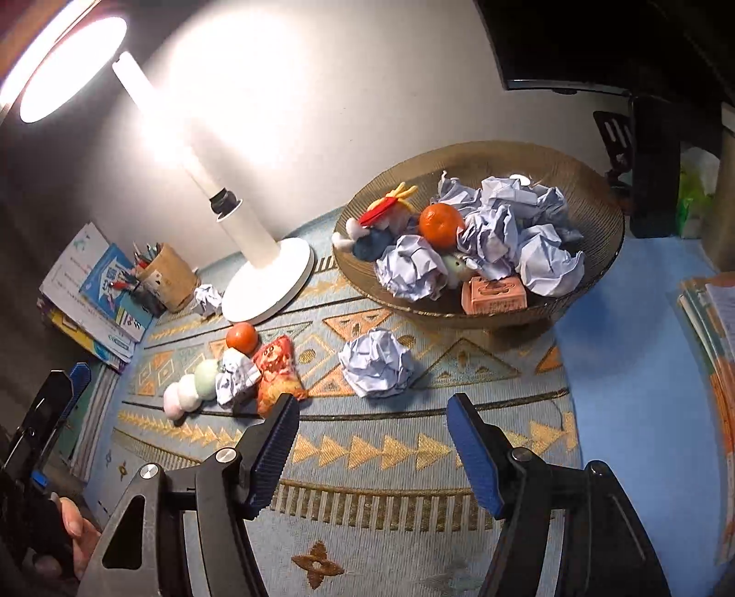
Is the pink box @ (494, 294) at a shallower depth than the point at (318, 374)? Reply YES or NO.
YES

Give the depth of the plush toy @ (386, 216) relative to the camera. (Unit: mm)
~225 millimeters

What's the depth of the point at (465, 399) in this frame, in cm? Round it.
~11 centimeters

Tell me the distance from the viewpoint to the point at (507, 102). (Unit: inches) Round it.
~9 inches

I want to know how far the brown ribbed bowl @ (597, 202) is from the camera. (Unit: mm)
~171 millimeters

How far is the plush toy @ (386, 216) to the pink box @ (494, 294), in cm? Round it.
~11 centimeters

